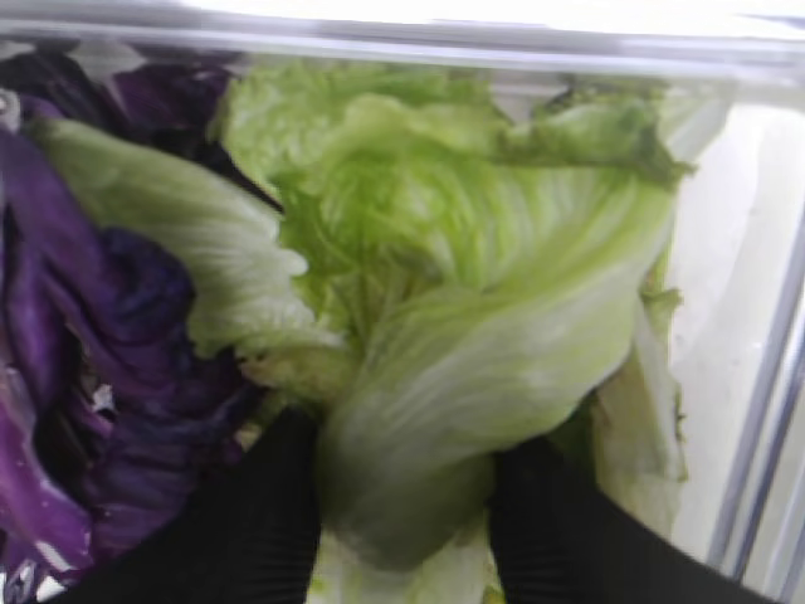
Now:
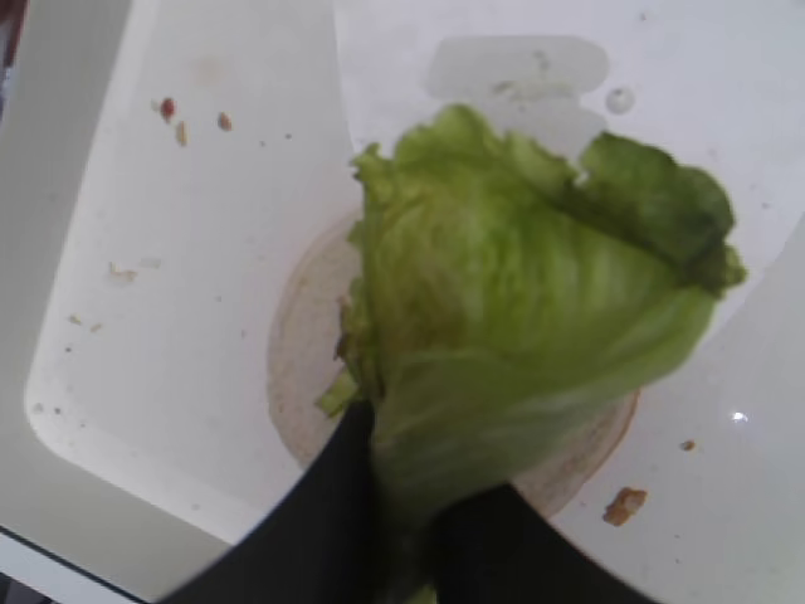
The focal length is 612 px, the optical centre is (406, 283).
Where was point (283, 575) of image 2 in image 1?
on the gripper
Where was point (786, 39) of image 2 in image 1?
out of view
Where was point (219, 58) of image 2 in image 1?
out of view
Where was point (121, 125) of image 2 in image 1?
out of view
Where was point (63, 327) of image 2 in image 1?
out of view
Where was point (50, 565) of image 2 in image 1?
out of view
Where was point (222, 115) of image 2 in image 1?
out of view
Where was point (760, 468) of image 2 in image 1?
out of view
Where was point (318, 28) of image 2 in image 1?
out of view
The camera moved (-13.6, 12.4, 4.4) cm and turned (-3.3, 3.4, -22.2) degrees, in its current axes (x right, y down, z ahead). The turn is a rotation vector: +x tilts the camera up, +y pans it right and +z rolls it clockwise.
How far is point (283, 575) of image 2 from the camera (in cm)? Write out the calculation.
Same point in image 1: it moves with the camera, so can't triangulate
Depth ≈ 6.6 cm
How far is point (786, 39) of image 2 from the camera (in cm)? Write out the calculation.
Same point in image 1: out of view, so can't triangulate
Depth ≈ 13.2 cm
